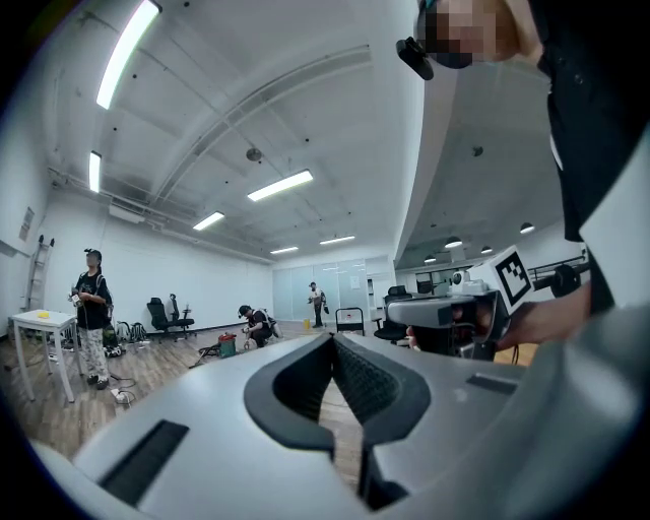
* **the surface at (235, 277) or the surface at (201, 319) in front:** the surface at (201, 319)
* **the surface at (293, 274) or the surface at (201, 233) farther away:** the surface at (293, 274)
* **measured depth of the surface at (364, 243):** 19.7 feet
